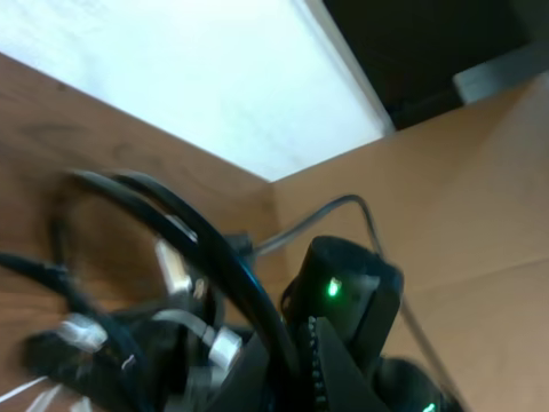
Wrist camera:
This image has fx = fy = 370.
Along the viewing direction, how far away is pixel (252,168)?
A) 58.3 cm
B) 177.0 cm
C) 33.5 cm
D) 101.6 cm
D
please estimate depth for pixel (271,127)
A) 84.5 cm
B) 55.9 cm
A
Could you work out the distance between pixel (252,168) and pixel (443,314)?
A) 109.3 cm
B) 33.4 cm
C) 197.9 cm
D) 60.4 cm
D
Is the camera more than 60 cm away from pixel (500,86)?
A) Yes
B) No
A
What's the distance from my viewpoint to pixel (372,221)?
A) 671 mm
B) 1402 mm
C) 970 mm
C
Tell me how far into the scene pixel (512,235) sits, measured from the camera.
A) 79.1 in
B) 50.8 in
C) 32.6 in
C
